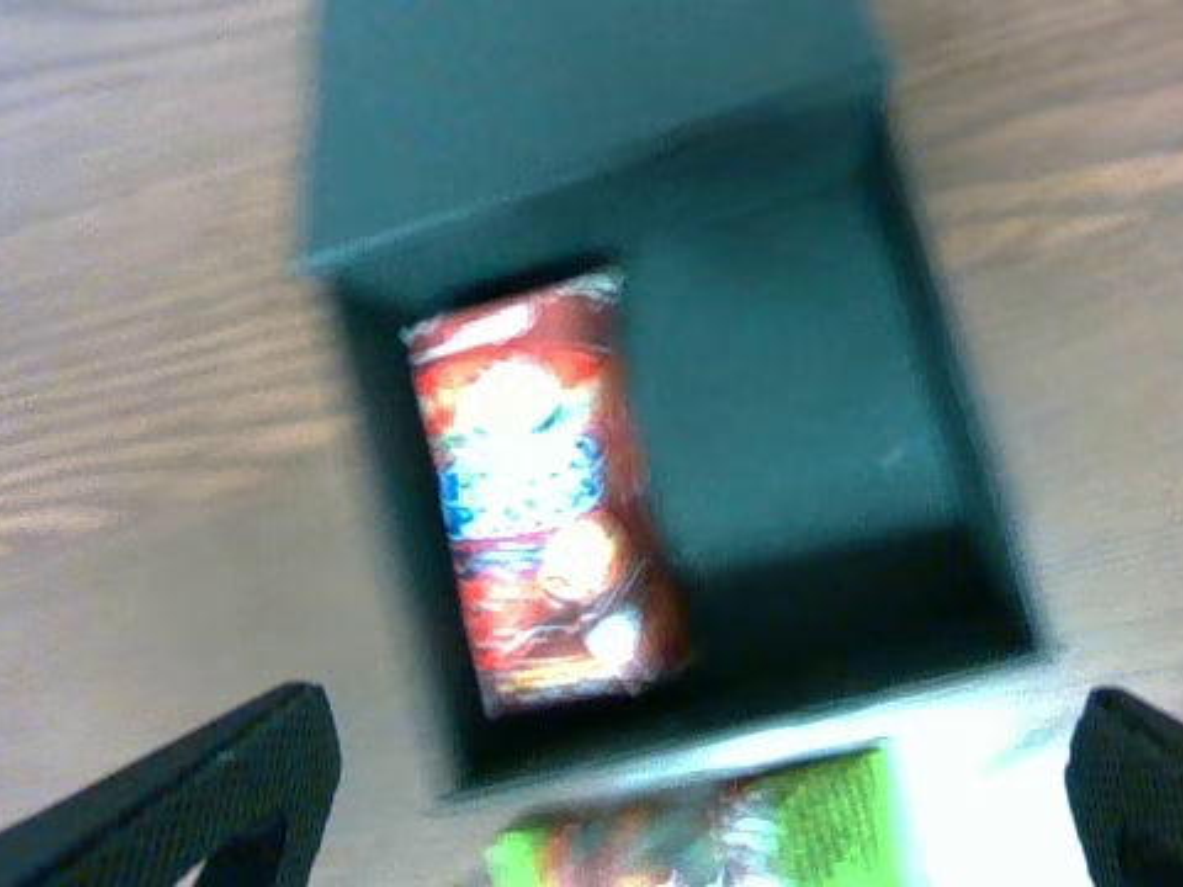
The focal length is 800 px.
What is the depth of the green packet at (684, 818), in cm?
32.3
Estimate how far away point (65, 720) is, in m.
0.360
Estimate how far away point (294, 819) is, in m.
0.087
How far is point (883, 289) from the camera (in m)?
0.318
